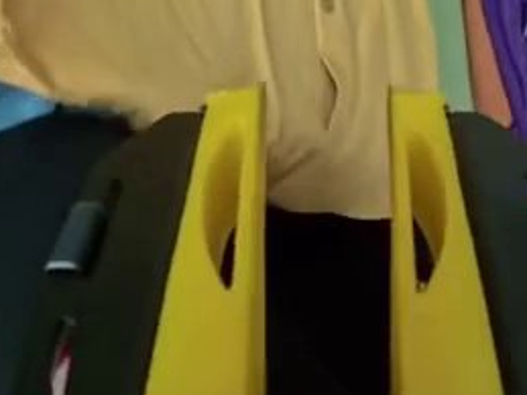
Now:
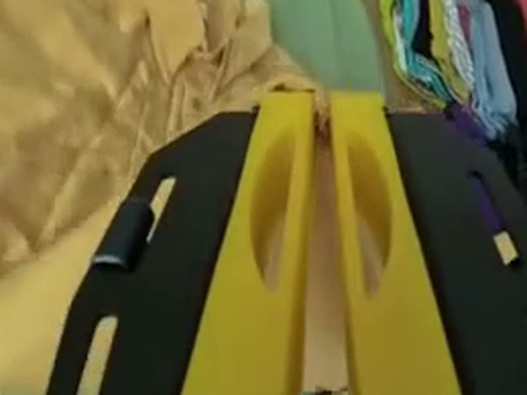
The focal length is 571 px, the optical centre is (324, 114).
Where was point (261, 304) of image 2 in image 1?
moved
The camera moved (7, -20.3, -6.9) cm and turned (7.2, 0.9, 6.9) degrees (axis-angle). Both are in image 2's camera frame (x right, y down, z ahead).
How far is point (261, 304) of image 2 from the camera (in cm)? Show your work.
Match in image 1: it moved, so can't triangulate
Depth by eye ~ 7.8 cm
